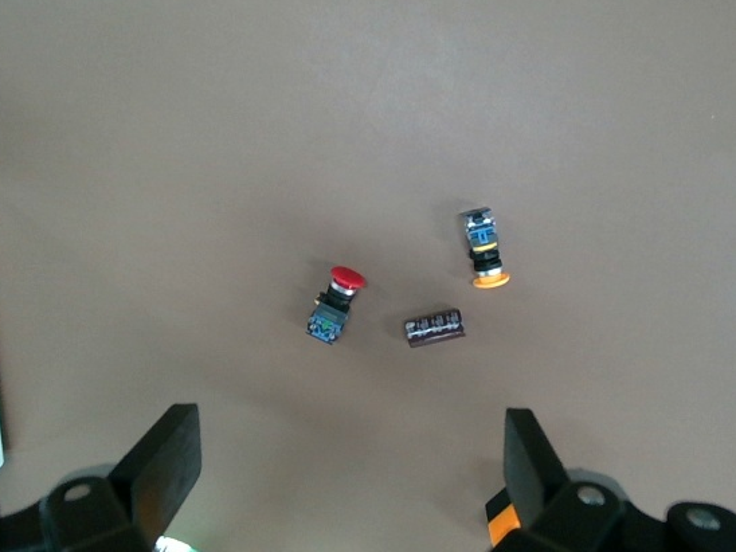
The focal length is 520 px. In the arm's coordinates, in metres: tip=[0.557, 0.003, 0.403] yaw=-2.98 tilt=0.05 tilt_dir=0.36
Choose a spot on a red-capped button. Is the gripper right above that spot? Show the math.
Red-capped button: at (344, 277)
Going straight down, the gripper lands at: (396, 239)
Gap right in the image ≈ -0.054 m
Gap up in the image ≈ -0.036 m
Image right, in the arm's axes = (cos(yaw), sin(yaw)) = (cos(-2.98), sin(-2.98)) = (-0.987, -0.161)
Image up, in the arm's axes = (-sin(yaw), cos(yaw)) = (0.161, -0.987)
Move = gap right * image right + gap up * image up = -0.054 * (-0.987, -0.161) + (-0.036) * (0.161, -0.987) = (0.048, 0.044) m
Goal = tip + move = (0.557, 0.003) + (0.048, 0.044) = (0.605, 0.047) m
Distance to move = sqrt(0.048^2 + 0.044^2) = 0.065 m
Lined up (within 0.02 m)? 0.065 >= 0.02, so no
